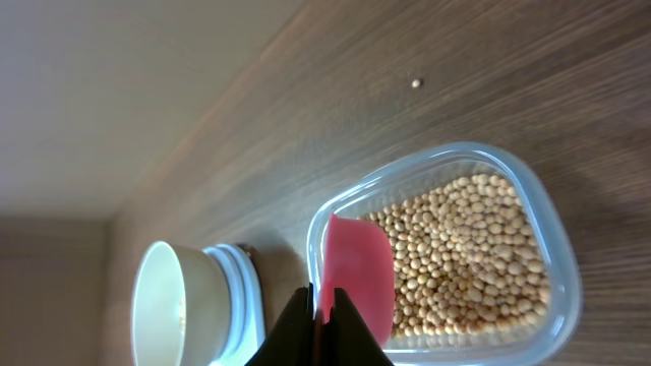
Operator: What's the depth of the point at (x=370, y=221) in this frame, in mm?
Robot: 248 mm, roughly.
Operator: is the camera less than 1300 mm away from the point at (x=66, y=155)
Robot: yep
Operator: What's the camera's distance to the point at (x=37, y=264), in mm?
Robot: Depth: 912 mm.
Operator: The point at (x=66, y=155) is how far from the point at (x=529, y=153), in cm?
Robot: Somewhere around 79.0 cm.
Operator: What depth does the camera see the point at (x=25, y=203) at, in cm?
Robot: I'd estimate 83.5 cm.
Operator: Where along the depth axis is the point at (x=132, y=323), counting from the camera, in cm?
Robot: About 43.0 cm.
